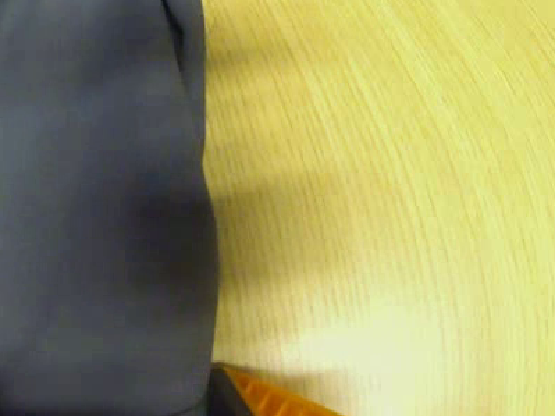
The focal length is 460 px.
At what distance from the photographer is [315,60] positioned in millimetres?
203

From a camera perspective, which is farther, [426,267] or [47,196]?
[426,267]

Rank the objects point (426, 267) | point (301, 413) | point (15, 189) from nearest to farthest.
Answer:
point (301, 413), point (15, 189), point (426, 267)

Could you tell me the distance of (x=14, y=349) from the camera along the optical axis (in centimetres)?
13.4

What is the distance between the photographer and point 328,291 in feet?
0.58

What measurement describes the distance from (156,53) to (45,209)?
0.09 meters

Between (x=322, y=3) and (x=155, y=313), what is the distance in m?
0.19

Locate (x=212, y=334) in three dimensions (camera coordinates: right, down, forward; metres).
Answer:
(-0.021, 0.052, 0.156)

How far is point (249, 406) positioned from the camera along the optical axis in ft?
0.41

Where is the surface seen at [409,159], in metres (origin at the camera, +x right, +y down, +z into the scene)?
(0.061, -0.023, 0.195)

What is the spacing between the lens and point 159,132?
170 mm

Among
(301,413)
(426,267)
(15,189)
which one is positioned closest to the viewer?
(301,413)

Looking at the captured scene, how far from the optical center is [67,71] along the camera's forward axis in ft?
0.58

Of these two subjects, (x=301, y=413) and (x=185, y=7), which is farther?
(x=185, y=7)

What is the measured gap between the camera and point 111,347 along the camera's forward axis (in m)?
0.14

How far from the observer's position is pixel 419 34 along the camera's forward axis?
216 millimetres

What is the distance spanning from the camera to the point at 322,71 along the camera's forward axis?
7.95 inches

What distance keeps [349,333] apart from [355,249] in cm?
3.7

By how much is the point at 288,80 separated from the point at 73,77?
3.87 inches

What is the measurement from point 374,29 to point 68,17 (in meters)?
0.16

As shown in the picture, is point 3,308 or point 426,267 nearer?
point 3,308

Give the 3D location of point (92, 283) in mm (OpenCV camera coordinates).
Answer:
(-65, 32, 148)

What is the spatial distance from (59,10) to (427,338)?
0.807ft
